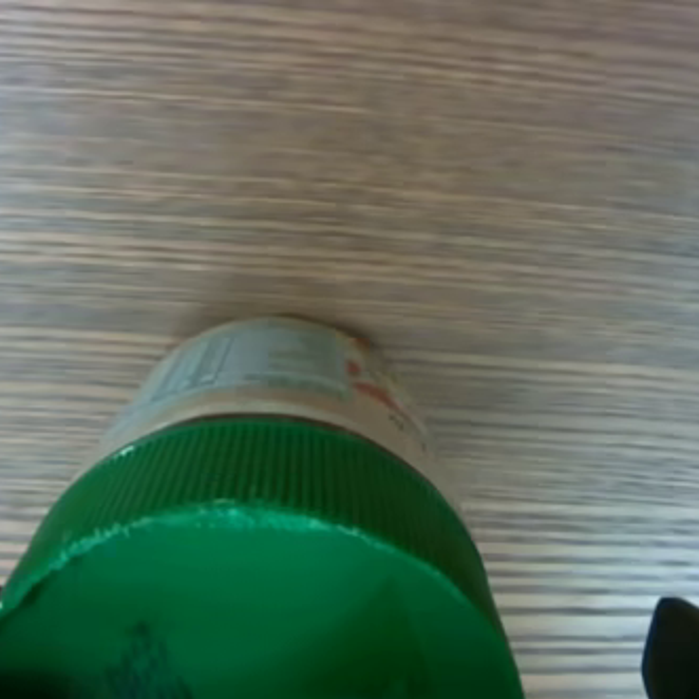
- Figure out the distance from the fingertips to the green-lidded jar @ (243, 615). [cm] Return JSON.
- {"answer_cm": 2.6}
